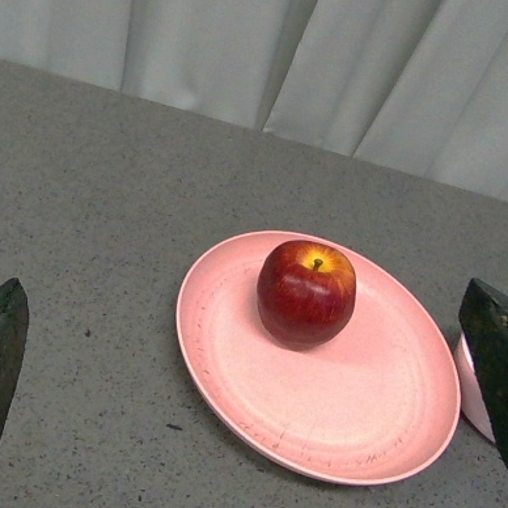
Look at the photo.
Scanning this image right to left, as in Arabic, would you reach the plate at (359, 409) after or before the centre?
Before.
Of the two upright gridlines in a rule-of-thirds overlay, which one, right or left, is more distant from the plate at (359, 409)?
Left.
